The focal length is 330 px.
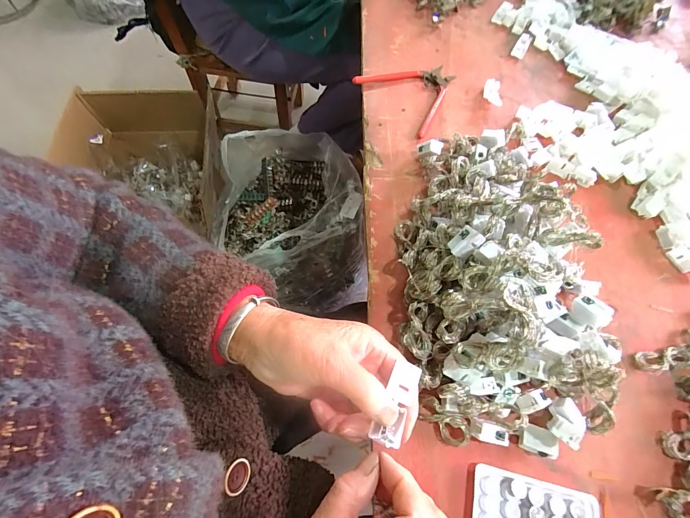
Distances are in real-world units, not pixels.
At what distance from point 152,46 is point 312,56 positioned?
99.5cm

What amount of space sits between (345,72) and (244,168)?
0.327 m

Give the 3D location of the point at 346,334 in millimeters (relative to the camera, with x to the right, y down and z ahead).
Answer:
(1, 53, 229)

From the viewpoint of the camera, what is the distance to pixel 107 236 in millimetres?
257

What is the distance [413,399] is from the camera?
22.7 cm

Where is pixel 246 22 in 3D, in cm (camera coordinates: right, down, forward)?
(-21.3, -51.0, 70.7)

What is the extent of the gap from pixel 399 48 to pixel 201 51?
616mm

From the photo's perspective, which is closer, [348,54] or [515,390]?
[515,390]

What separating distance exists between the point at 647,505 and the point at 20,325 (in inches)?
16.81

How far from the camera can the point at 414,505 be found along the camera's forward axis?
0.549 feet

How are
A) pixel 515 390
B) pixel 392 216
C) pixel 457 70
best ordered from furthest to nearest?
pixel 457 70 > pixel 392 216 > pixel 515 390

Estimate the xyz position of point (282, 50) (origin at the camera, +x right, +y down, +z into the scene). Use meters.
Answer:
(-0.139, -0.460, 0.726)

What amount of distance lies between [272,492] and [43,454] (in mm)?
193

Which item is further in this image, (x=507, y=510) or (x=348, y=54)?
(x=348, y=54)

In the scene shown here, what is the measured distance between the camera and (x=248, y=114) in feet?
3.972

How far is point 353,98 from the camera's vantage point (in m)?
0.837

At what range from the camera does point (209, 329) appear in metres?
0.225

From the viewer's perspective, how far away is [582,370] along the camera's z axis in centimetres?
24.0

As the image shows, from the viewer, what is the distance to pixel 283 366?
0.218 metres

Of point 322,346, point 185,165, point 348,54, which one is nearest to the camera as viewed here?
point 322,346

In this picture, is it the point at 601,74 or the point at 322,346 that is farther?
the point at 601,74

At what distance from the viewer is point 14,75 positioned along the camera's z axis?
4.382 feet

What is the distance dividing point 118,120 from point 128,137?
0.058m
